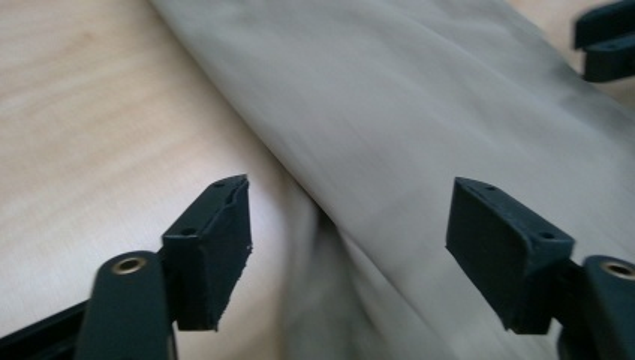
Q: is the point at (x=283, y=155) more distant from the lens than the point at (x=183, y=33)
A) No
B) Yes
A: A)
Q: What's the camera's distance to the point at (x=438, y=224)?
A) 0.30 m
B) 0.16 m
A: B)
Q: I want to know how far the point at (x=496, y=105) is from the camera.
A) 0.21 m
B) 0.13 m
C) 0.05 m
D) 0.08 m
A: A)
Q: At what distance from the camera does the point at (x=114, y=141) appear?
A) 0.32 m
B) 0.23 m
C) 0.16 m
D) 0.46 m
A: C)
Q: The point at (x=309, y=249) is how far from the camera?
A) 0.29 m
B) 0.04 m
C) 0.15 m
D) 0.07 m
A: C)
